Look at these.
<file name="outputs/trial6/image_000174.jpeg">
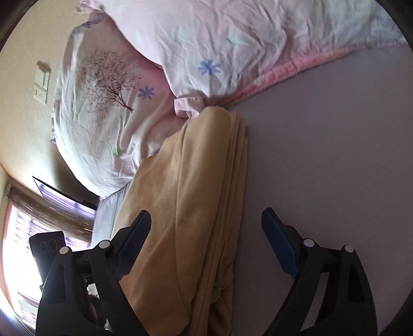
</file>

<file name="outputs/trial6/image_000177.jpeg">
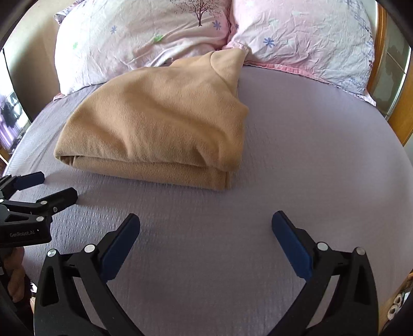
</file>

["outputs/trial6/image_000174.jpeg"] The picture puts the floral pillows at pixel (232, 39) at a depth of 4.7 inches.
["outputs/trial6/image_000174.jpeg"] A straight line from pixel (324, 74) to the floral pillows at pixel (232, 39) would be 4.5 inches long.
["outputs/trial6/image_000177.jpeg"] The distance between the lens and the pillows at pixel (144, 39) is 9.1 inches.
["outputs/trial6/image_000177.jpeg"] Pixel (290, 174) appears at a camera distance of 5.5 inches.
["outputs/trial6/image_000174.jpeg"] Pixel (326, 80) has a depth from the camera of 4.7 inches.
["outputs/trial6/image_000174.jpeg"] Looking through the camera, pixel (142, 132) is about 9.6 inches away.
